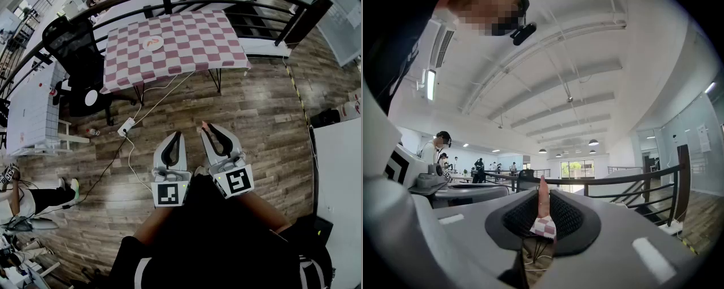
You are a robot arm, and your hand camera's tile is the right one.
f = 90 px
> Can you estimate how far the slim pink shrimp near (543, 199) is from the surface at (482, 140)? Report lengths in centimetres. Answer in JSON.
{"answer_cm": 470}
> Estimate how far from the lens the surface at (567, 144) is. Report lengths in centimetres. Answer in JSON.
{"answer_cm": 634}
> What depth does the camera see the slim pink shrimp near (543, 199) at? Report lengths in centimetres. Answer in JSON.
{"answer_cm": 10}
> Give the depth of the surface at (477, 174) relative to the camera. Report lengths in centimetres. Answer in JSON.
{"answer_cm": 203}
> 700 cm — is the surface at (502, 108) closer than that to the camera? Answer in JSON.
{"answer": true}
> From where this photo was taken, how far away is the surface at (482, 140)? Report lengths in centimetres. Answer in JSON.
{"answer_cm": 373}
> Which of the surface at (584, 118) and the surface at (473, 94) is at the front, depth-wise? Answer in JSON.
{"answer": "surface at (473, 94)"}
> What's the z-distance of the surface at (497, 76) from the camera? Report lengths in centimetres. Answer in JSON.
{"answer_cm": 170}
